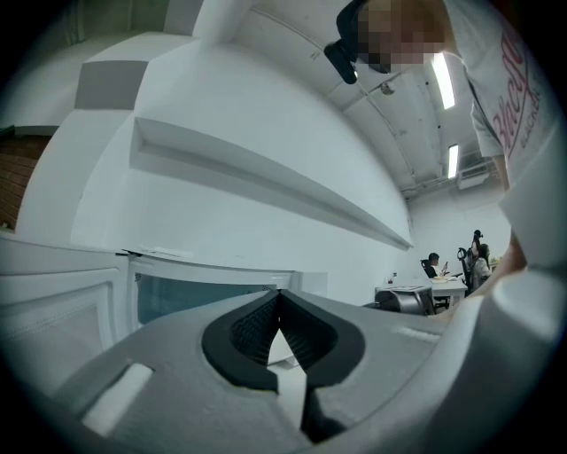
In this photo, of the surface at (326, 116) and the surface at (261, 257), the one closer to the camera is the surface at (261, 257).
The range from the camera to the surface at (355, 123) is 65.7 inches.
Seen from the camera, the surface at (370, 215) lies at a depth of 44.6 inches.
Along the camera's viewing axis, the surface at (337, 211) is 42.4 inches out.
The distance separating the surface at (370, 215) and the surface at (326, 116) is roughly 42.7 inches.
